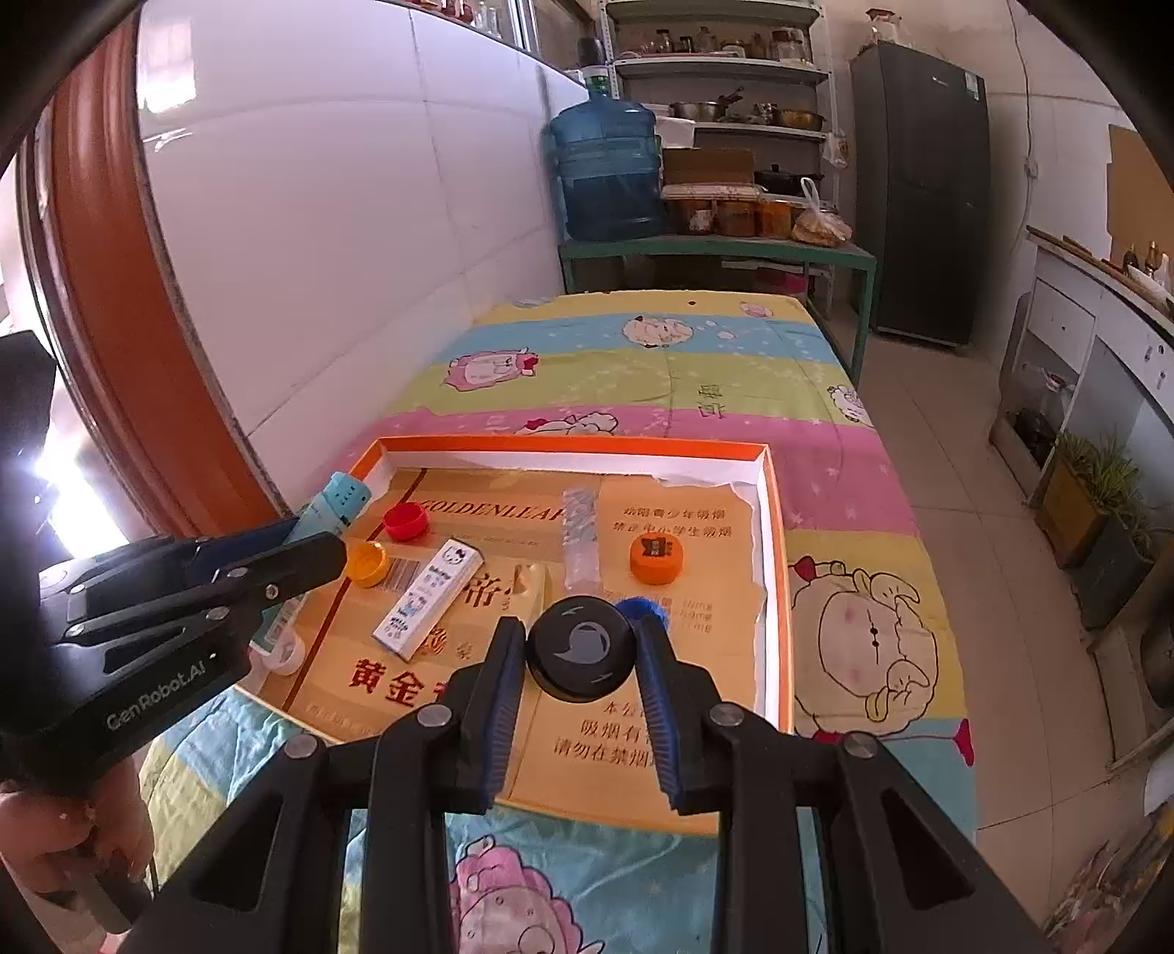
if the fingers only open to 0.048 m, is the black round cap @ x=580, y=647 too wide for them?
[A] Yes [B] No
[B]
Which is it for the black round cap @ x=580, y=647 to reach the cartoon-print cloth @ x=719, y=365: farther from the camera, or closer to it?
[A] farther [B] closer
[A]
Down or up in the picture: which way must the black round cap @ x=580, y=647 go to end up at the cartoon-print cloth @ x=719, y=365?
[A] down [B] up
[B]
